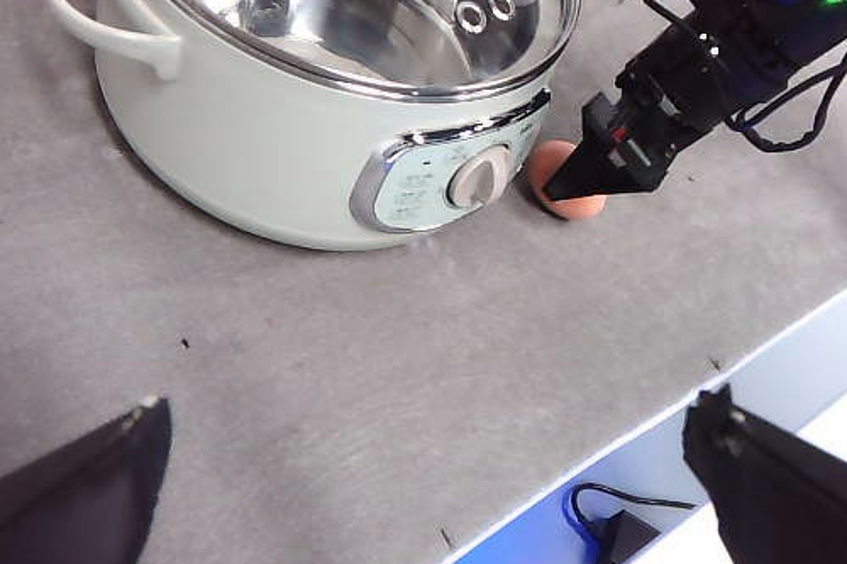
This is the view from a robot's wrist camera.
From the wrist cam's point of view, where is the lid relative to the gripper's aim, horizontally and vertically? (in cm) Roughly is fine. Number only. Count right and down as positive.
(-7, -5)
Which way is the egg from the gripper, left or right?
right
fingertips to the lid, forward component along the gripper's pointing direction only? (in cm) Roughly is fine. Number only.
39
